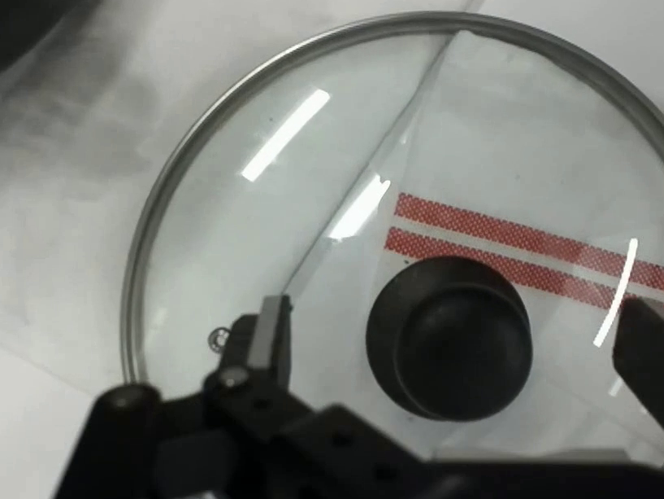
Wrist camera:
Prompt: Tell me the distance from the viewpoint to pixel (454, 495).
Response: 7.8 cm

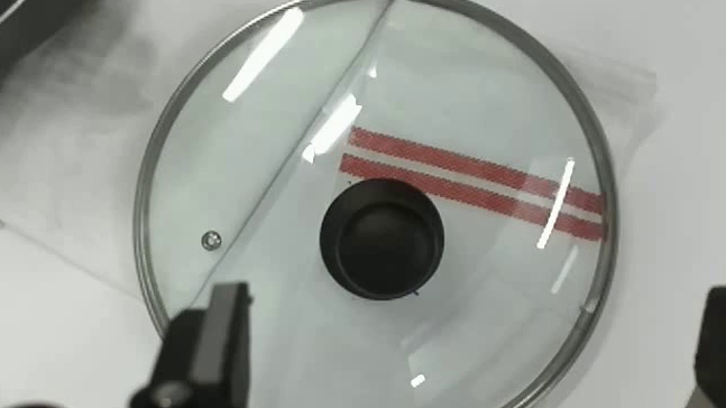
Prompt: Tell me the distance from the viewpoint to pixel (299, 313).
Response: 43.4 cm

